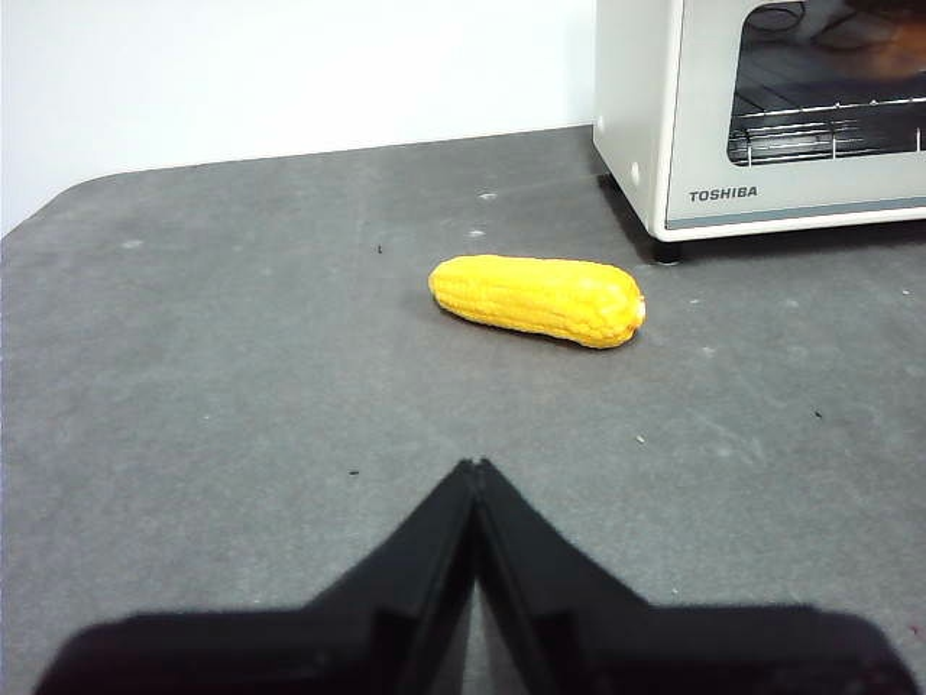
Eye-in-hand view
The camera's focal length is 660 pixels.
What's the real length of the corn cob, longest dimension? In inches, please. Roughly 5.2 inches
